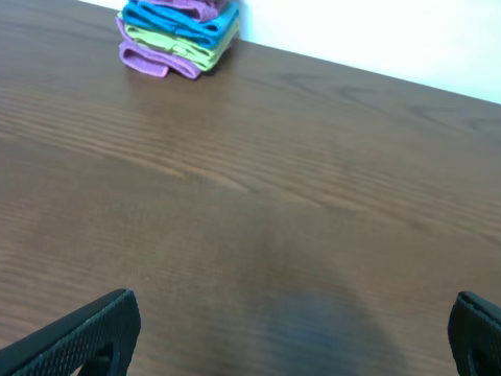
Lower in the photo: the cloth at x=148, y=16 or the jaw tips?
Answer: The jaw tips
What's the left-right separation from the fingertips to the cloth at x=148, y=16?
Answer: 171 millimeters left
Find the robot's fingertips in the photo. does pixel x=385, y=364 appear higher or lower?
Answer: Lower
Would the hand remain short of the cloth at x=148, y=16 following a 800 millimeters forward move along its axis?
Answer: No
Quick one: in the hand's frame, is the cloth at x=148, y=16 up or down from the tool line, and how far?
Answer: 81 millimeters up
